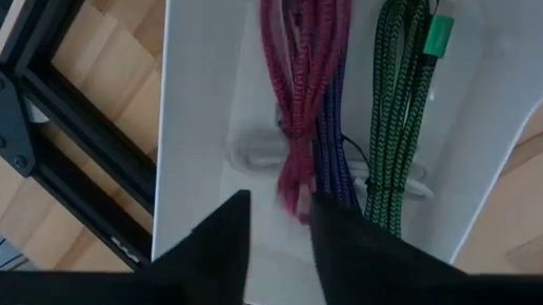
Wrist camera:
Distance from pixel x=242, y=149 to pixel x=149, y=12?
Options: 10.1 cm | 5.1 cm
10.1 cm
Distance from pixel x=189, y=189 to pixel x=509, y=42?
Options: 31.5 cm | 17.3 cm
17.3 cm
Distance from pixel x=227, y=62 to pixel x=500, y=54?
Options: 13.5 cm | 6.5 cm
13.5 cm
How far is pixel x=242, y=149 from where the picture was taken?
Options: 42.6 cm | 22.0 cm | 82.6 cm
22.0 cm
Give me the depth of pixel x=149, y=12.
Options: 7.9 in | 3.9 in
7.9 in
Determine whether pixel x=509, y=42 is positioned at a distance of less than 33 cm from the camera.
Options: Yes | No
Yes
